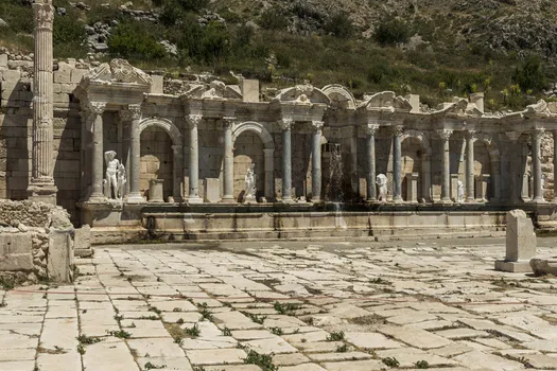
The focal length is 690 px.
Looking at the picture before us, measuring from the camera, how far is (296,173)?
1087 inches

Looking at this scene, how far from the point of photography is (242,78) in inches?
1060

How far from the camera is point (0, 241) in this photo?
10585 mm

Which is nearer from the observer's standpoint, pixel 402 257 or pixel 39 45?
pixel 402 257

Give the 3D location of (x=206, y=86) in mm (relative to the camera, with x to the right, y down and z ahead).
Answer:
(-2617, -3599, 25178)

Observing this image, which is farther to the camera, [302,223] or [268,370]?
[302,223]

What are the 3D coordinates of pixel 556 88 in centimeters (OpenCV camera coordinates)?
(1894, -662, 4686)

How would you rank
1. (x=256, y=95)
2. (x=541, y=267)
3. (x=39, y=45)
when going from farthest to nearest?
(x=256, y=95)
(x=39, y=45)
(x=541, y=267)

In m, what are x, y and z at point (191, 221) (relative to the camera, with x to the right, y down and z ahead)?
(-2.80, 1.14, 22.31)

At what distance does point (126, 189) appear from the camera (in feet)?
76.0

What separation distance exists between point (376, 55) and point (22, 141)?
33623 mm

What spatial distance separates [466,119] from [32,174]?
17795 mm

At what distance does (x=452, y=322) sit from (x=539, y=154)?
24358mm

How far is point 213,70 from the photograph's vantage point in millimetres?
31591

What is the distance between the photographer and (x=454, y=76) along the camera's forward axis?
151ft

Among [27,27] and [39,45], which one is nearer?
[39,45]

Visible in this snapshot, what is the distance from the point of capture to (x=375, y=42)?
62.7 meters

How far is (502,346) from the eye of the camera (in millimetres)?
6927

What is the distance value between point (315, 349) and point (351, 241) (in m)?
16.0

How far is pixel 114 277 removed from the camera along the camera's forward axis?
40.4 ft

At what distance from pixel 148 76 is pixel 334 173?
900cm

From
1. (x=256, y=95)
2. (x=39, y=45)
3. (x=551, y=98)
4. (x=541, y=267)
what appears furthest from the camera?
(x=551, y=98)

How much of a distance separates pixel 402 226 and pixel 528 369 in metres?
19.6
